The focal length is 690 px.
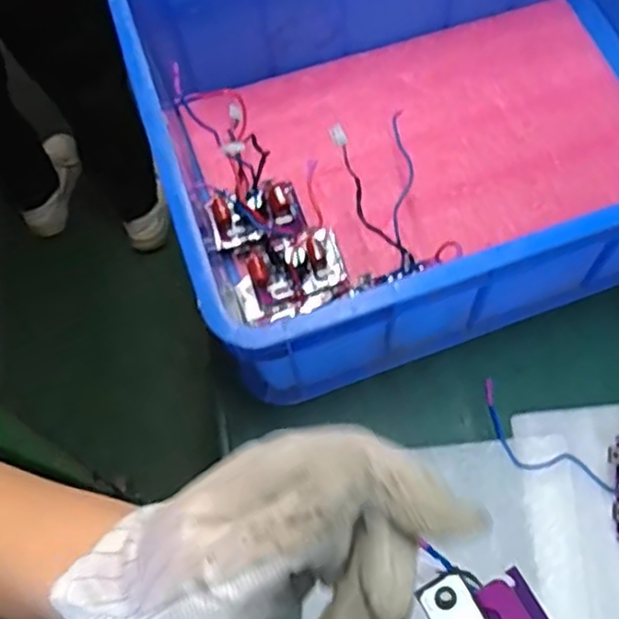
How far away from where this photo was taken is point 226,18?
774 millimetres

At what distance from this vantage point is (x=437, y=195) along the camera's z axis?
0.778 meters

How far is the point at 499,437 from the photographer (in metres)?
0.678

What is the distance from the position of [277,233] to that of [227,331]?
246 mm

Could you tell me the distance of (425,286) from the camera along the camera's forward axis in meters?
0.540

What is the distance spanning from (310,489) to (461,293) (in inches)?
15.89

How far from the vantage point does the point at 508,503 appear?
63.2 centimetres

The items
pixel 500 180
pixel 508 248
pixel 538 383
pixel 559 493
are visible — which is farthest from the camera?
pixel 500 180

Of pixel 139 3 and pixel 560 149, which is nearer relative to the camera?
pixel 139 3

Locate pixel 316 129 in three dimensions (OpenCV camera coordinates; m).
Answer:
(0.011, -0.214, 0.824)

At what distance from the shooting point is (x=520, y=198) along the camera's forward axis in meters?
0.769

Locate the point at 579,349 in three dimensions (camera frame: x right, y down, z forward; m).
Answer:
(0.293, 0.044, 0.719)

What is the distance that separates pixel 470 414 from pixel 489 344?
0.076 m

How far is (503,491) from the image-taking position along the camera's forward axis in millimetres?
635

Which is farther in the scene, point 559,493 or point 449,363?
point 449,363

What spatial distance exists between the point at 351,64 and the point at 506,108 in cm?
20.1

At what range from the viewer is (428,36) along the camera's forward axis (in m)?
0.880

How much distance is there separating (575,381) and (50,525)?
554mm

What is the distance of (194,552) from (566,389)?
0.570 meters

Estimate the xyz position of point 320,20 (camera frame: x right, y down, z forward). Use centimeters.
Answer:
(1.5, -34.0, 81.3)

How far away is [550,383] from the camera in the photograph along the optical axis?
70.6cm

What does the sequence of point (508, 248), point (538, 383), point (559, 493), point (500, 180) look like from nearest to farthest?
point (508, 248) < point (559, 493) < point (538, 383) < point (500, 180)
